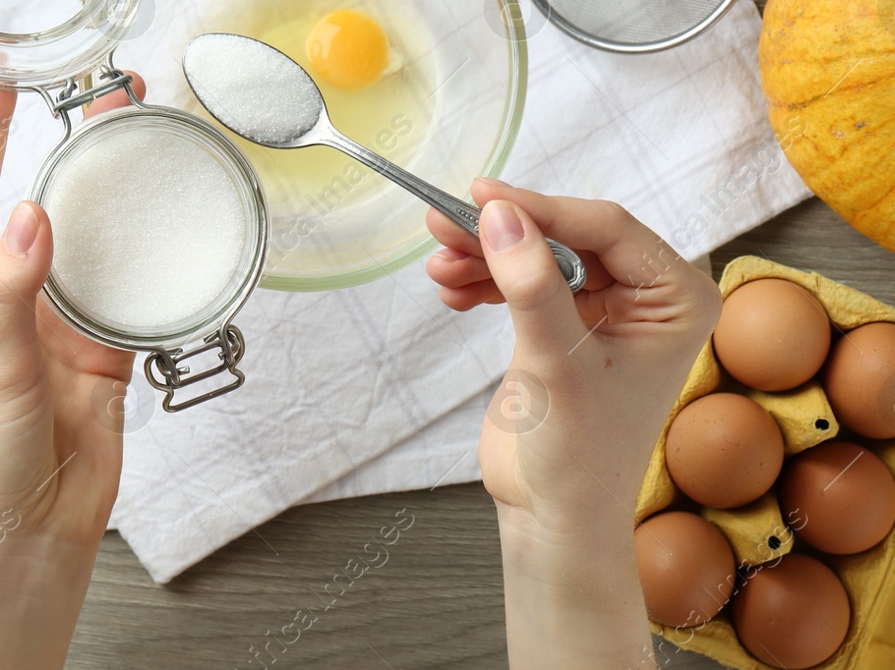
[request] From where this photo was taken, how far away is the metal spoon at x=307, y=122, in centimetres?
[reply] It's 40.9 centimetres away.
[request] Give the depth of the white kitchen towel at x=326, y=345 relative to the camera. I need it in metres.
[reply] I'd say 0.471 metres.
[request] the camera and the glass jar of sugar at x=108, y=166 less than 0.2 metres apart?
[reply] nope
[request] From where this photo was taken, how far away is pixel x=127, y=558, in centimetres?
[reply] Its depth is about 48.0 centimetres.
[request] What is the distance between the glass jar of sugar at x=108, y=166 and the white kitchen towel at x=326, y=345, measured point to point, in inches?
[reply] They're about 5.3 inches apart.
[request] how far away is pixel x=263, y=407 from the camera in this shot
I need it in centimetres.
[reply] Depth: 47.1 centimetres.
